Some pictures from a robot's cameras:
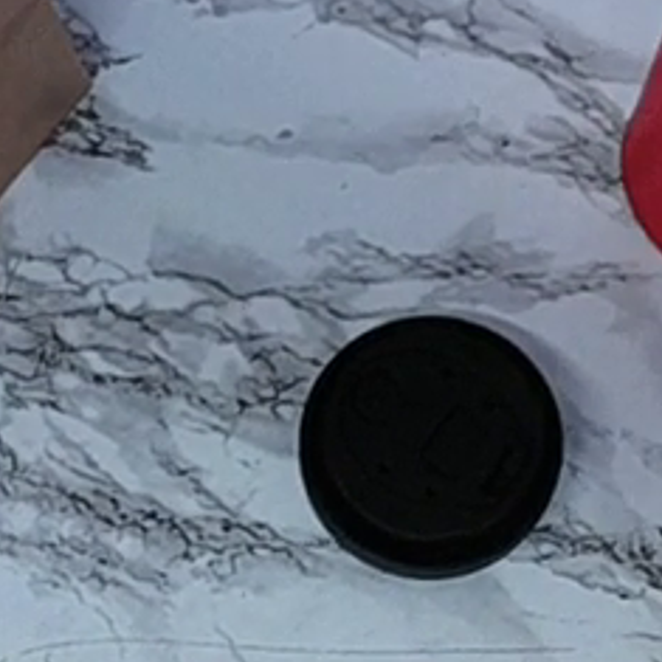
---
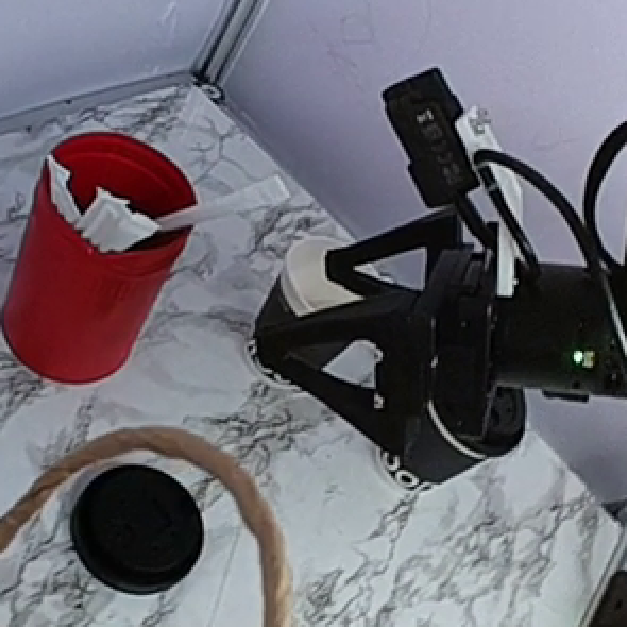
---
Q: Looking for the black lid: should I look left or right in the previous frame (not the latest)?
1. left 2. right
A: 2. right
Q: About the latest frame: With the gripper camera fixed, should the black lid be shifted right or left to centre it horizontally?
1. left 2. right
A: 2. right
